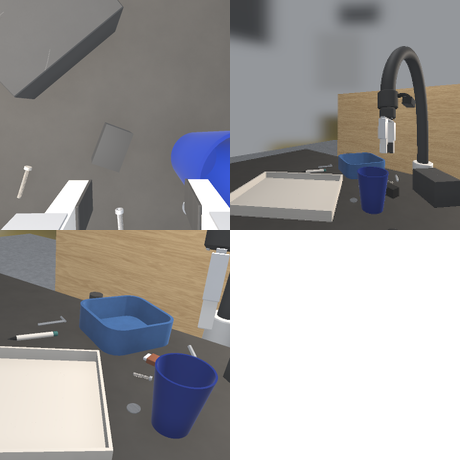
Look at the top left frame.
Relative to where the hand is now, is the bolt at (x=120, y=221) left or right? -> left
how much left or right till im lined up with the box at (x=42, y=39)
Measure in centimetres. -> left 7.3
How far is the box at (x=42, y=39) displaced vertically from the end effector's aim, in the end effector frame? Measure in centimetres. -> up 10.0
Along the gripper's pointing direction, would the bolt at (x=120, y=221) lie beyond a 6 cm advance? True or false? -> true
